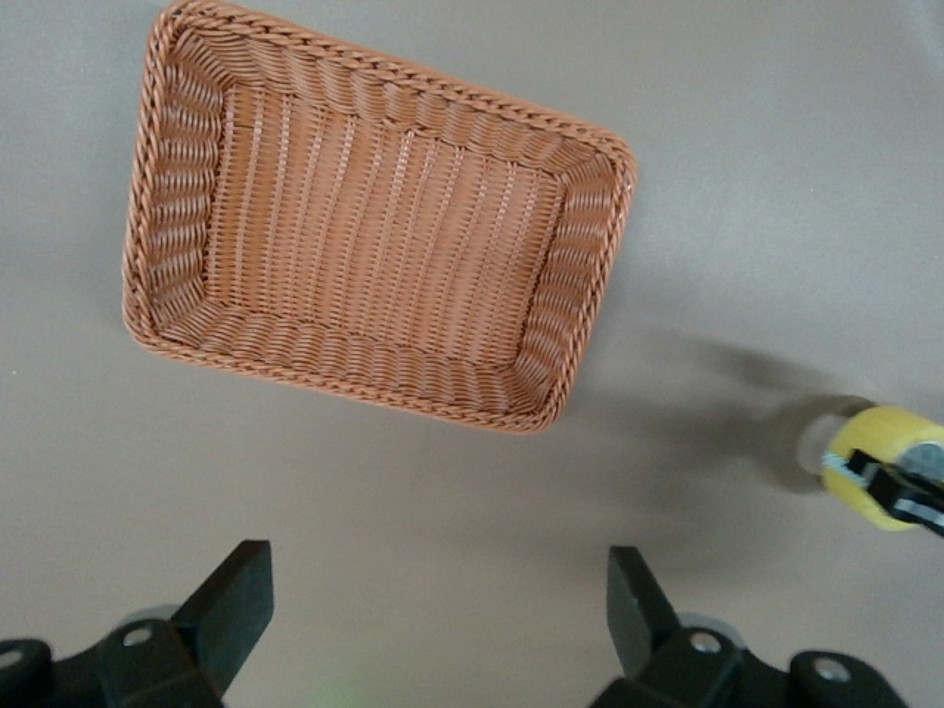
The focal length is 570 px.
Tell me whether the hand should shift up or down, as the wrist camera sees it, to point at the brown wicker basket at 149,221.
Answer:
Up
Sideways distance, fingertips to the brown wicker basket at 149,221?
Answer:
Left: 22 cm
Teleop check — nudging the hand 20 cm forward, would it still be short of the brown wicker basket at 149,221?
Answer:
Yep
